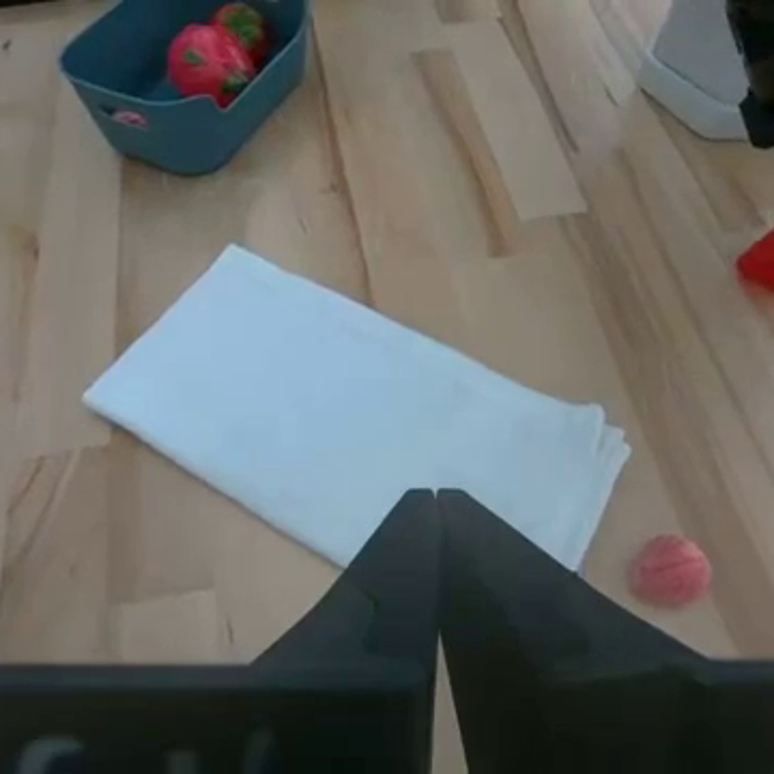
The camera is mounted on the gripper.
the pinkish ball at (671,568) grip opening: 3.0 centimetres.
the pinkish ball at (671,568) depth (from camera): 27.4 centimetres.
